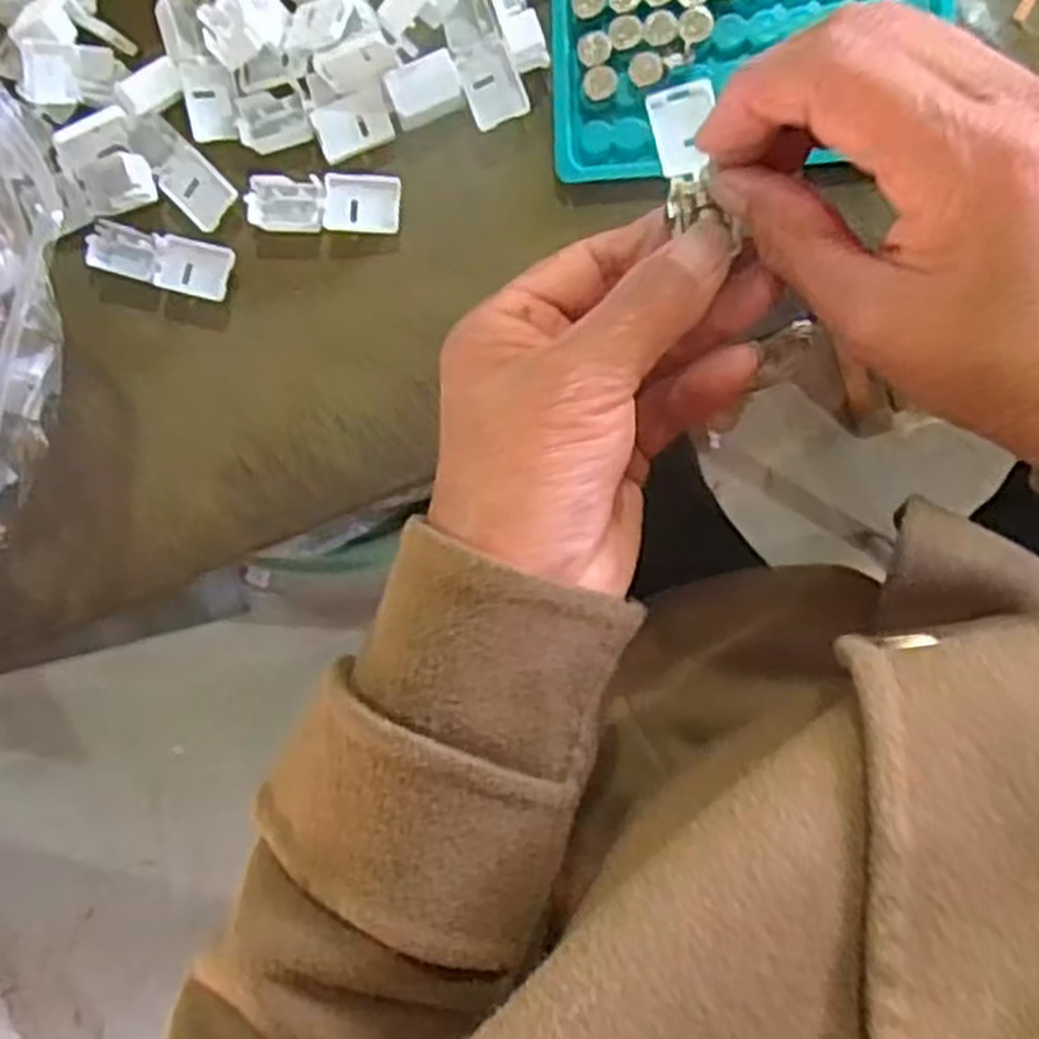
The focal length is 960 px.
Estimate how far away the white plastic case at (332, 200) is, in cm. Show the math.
Edge pixels: (243, 201), (400, 203)
Real span ≈ 5.6 cm
Span in pixels = sqrt((400 - 243)^2 + (203 - 201)^2) = 157 px
Depth = focal length * real span / span in pixels = 960 * 5.6 / 157 = 34.2 cm
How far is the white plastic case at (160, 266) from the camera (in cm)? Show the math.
Edge pixels: (85, 242), (231, 277)
Real span ≈ 5.5 cm
Span in pixels = sqrt((231 - 85)^2 + (277 - 242)^2) = 150 px
Depth = focal length * real span / span in pixels = 960 * 5.5 / 150 = 35.2 cm
